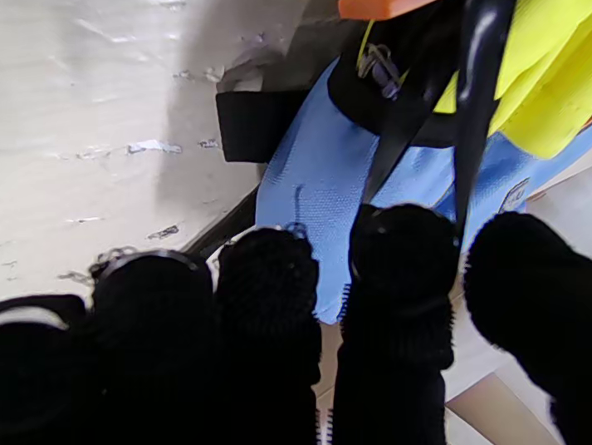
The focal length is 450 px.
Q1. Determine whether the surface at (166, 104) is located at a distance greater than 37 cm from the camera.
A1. No

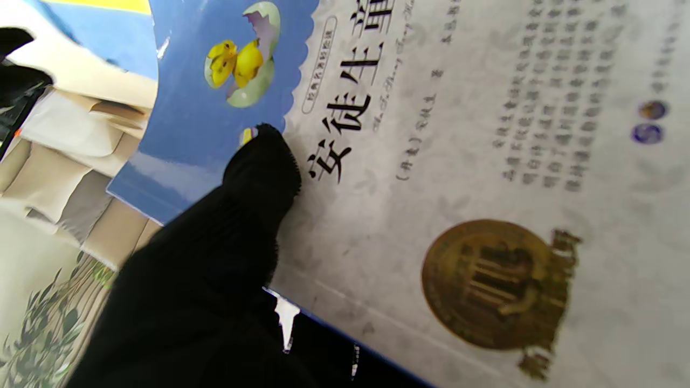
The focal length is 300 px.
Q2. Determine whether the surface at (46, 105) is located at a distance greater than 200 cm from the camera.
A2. No

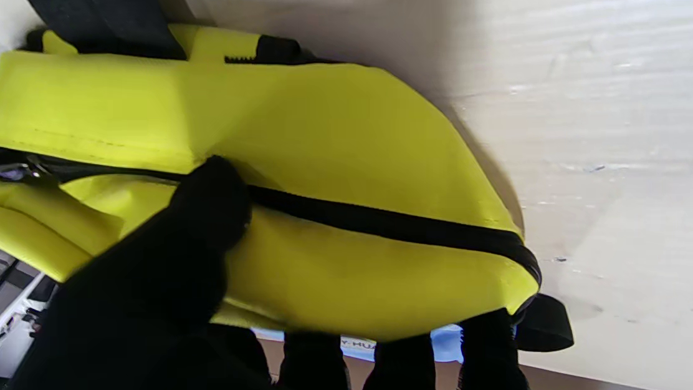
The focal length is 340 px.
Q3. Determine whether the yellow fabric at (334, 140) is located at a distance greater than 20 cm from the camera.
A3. No

